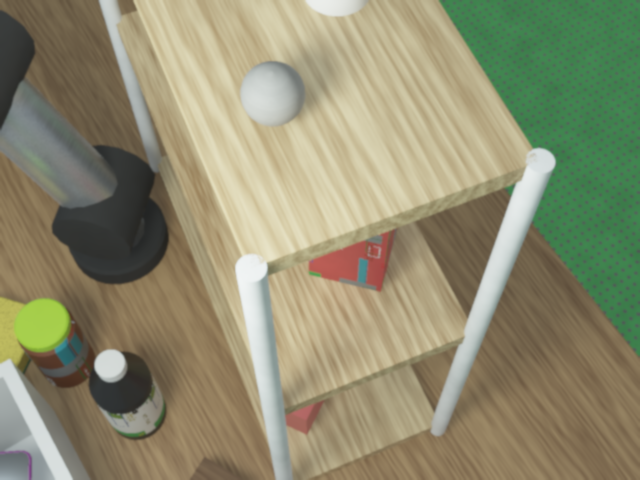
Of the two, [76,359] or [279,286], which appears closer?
[279,286]

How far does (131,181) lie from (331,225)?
576 millimetres

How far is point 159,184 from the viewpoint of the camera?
1.212m

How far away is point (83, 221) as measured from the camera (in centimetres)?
101.9

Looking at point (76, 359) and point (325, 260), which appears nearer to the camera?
point (325, 260)

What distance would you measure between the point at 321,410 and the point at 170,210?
1.122 feet

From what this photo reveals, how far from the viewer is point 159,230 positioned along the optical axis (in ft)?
3.737

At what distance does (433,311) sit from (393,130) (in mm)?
279

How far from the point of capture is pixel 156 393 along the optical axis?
999 mm

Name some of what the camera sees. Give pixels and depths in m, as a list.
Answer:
- bottle [127,394]: 0.941 m

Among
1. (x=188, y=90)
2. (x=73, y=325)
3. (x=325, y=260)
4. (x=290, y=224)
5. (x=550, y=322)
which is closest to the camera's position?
(x=290, y=224)

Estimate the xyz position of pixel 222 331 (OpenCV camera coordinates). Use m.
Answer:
(-0.120, 0.112, 1.112)

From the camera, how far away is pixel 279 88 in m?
0.536

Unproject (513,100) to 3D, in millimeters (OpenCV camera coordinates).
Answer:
(454, -327, 2124)

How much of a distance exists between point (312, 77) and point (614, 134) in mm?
1645

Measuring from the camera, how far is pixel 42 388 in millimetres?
1078

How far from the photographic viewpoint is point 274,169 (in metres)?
0.553

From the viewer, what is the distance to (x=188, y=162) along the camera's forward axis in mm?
881
